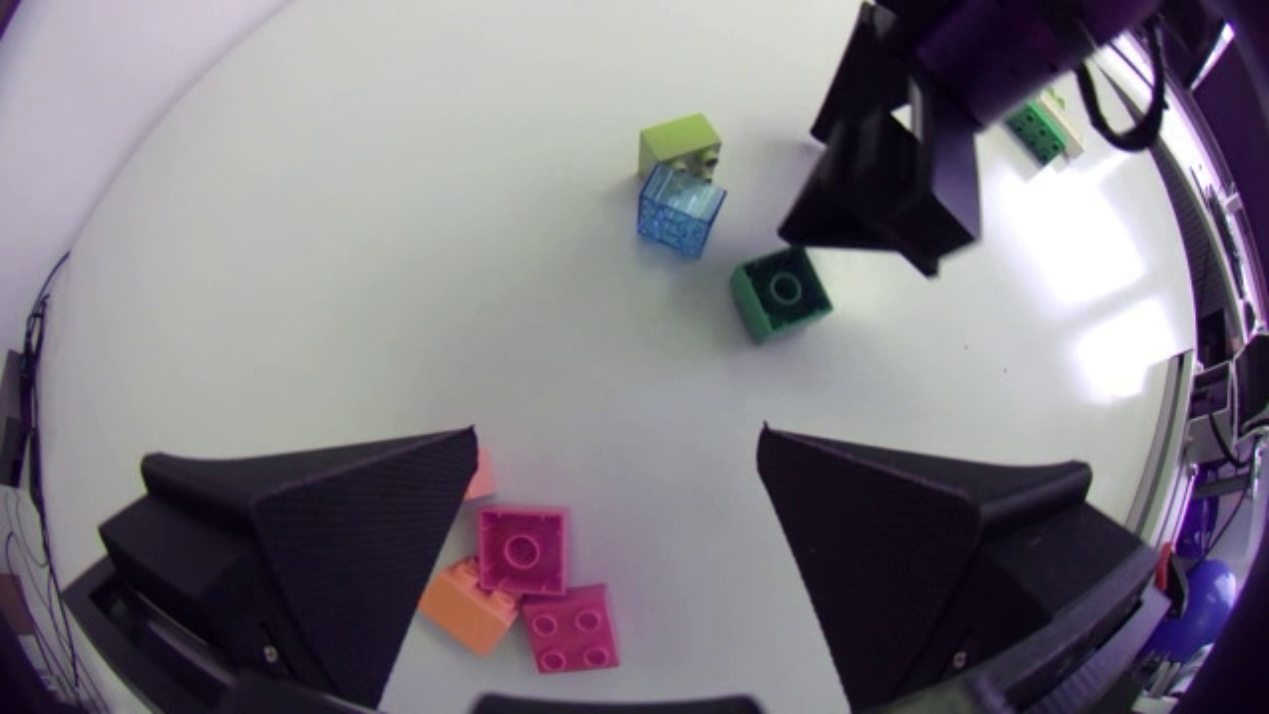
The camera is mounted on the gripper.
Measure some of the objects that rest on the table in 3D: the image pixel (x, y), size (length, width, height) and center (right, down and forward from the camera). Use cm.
magenta toy brick: [572, 631]; [3.3, 3.2, 2.3]; [-2.3, 10.5, 15.1] cm
transparent blue toy brick: [679, 211]; [3.0, 2.2, 3.2]; [1.9, -5.9, 18.3] cm
green toy brick: [780, 292]; [3.5, 3.2, 2.2]; [6.0, -2.4, 18.2] cm

